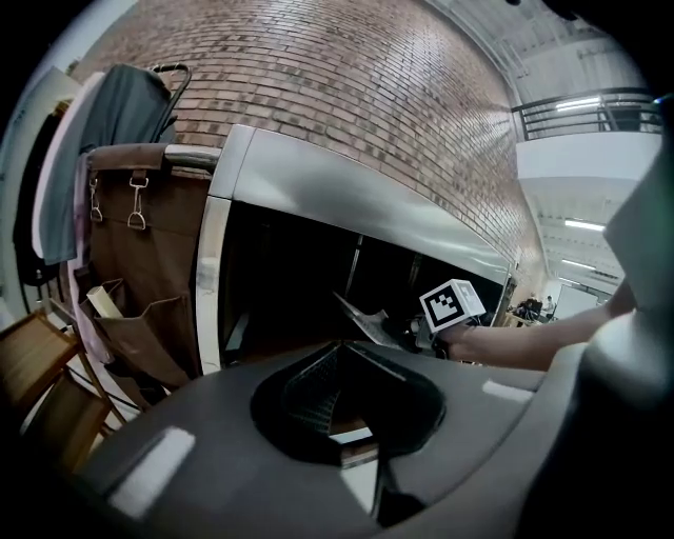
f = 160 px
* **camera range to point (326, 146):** 60.7 cm
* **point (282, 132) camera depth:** 53.8 cm
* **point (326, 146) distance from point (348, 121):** 18.8 cm
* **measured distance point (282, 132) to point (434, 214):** 69.8 cm
